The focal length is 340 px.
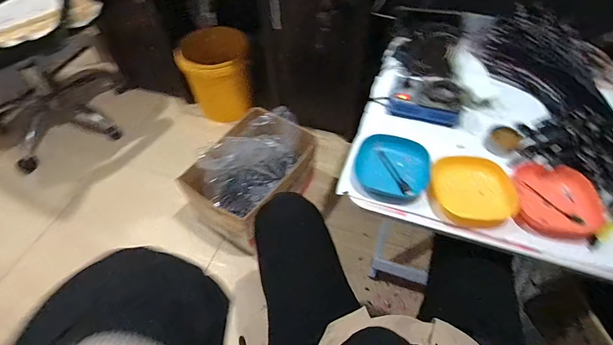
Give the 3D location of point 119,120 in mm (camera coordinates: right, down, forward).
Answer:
(-769, -211, 1408)

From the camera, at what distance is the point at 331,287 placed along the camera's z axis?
67.0 centimetres

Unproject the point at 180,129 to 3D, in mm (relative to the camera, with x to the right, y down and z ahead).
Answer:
(-522, -180, 1424)

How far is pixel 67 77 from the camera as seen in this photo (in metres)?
1.392

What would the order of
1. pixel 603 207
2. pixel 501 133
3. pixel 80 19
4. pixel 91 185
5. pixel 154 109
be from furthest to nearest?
pixel 154 109 → pixel 91 185 → pixel 80 19 → pixel 501 133 → pixel 603 207

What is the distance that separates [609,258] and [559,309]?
0.632ft

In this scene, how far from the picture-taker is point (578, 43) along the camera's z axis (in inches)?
31.95

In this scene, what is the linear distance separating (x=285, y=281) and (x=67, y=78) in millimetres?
1311

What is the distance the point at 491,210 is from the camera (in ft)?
2.011

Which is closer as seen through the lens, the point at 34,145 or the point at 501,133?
the point at 501,133

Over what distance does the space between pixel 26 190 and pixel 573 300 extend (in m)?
1.673

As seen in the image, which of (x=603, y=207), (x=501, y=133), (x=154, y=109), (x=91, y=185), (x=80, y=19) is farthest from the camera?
(x=154, y=109)

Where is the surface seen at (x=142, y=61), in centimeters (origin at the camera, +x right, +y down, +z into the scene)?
(-71.2, -48.1, 148.9)

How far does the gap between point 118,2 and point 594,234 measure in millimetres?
1621

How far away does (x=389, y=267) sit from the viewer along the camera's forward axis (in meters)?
1.007

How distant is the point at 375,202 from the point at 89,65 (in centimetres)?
142.5

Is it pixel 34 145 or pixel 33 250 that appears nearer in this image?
pixel 33 250

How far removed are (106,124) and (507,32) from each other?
1437 millimetres

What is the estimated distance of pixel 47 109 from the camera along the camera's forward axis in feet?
4.477

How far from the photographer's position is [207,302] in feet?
3.323

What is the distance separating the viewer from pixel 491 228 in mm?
585

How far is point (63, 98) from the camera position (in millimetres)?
1395

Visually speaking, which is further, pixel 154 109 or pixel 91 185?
pixel 154 109
